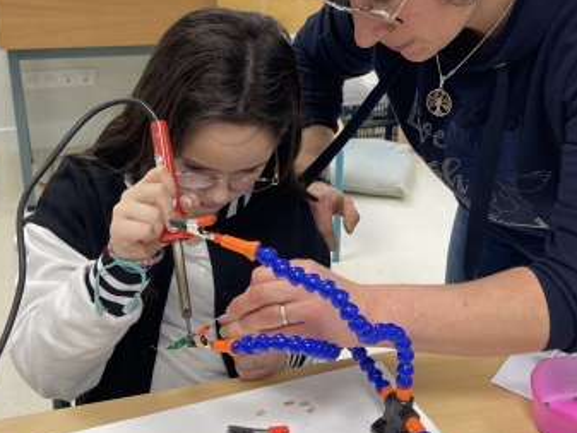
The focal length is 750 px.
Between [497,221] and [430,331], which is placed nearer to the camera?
[430,331]

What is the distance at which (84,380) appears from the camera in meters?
1.03

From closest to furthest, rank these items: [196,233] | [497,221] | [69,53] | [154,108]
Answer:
[196,233] < [154,108] < [497,221] < [69,53]

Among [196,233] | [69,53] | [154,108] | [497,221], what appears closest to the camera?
[196,233]

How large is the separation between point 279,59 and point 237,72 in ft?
0.28

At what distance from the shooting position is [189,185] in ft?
3.35

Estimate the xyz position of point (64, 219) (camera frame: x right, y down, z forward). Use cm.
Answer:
(-31, 0, 102)

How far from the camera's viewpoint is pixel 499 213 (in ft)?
3.91

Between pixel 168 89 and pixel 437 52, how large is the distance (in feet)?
1.20

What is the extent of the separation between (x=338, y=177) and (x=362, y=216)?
1.25ft

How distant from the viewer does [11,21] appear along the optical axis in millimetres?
2524

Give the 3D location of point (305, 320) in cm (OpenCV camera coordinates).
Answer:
(2, 12, 86)

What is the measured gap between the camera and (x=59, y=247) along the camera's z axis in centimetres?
101

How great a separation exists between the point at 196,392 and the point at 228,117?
355mm

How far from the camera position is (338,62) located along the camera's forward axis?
51.6 inches

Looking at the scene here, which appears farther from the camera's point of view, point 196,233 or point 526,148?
point 526,148

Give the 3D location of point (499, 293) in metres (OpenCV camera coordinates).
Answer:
(0.24, 0.09, 0.85)

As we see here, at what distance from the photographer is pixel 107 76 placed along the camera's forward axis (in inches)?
134

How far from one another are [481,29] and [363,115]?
254 mm

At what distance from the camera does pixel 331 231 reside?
1.29 metres

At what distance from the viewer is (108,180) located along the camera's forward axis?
106cm

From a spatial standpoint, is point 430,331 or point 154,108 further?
point 154,108

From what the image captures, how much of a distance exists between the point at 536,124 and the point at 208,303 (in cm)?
53
